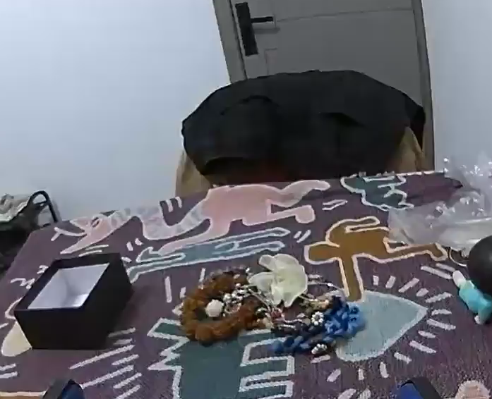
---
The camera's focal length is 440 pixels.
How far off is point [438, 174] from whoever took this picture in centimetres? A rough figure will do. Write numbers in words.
sixty-seven centimetres
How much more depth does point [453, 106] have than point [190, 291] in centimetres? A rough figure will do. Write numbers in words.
one hundred nine centimetres
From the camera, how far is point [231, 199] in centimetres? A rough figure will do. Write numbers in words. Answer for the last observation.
seventy-three centimetres
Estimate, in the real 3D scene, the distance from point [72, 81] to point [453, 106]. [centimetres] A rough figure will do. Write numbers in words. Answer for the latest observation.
one hundred sixty-six centimetres
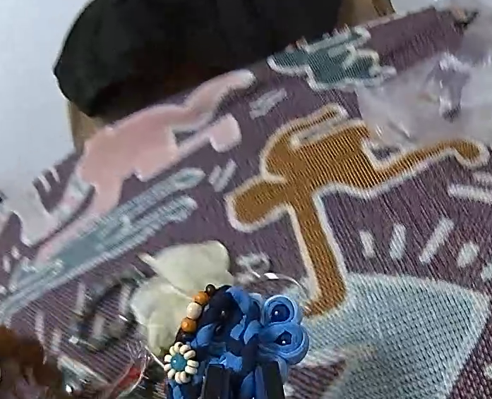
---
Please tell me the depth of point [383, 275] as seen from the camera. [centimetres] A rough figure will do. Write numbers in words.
twenty-one centimetres
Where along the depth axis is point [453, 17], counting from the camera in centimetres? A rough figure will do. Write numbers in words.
thirty-seven centimetres
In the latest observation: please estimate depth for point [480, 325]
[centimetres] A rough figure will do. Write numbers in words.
seventeen centimetres
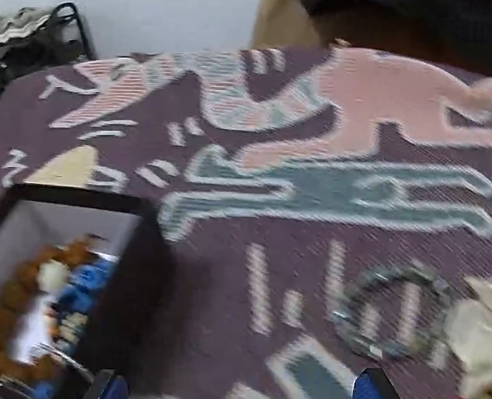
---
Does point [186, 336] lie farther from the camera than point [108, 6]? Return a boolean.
false
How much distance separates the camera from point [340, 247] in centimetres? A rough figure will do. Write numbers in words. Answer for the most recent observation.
twenty-five centimetres
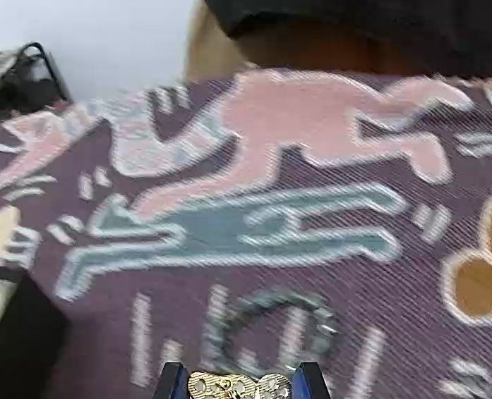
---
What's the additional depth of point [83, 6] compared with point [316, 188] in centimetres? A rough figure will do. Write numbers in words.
one hundred twenty-four centimetres
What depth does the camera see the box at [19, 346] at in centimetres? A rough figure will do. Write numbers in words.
twenty centimetres
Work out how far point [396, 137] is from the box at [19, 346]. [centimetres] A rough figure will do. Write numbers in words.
thirty centimetres
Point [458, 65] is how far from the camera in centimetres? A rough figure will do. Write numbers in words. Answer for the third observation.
fifty-three centimetres
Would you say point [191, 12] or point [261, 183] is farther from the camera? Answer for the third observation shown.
point [191, 12]
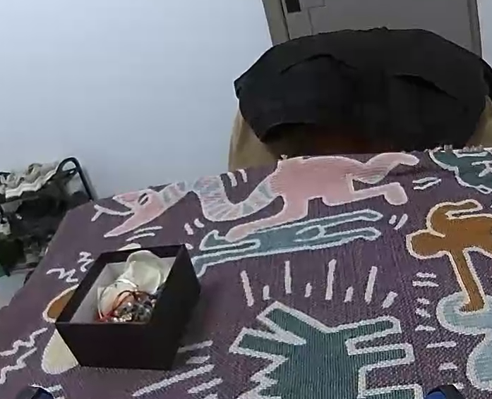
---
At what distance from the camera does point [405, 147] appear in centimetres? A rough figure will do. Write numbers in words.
seventy-two centimetres
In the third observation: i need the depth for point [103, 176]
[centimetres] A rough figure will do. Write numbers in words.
thirty-three centimetres
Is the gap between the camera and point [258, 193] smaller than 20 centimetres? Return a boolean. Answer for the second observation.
false
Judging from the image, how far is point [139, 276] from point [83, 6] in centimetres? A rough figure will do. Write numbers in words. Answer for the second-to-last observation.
one hundred sixty-two centimetres
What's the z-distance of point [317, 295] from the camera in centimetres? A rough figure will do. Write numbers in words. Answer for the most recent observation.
forty-one centimetres
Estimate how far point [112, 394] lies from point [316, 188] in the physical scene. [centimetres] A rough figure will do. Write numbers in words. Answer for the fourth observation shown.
nineteen centimetres
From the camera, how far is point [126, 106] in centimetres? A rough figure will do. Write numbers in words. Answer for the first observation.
one hundred ninety-one centimetres
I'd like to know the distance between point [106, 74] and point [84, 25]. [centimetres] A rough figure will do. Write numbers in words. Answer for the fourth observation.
twenty-five centimetres
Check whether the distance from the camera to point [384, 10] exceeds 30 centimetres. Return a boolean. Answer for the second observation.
true
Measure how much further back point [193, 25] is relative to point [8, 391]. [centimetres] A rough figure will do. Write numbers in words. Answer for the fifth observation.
one hundred thirty-three centimetres
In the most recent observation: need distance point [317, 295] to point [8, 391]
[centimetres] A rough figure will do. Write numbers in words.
thirty-three centimetres
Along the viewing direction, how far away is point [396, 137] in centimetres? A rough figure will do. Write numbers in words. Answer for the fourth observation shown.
thirty-three centimetres
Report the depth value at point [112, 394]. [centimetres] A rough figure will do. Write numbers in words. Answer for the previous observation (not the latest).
twenty-one centimetres
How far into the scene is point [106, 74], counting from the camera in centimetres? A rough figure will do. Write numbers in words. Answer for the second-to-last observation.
one hundred seventy-seven centimetres
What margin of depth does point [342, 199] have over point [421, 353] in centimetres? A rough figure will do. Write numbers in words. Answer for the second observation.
ten centimetres
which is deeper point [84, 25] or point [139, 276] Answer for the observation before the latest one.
point [84, 25]
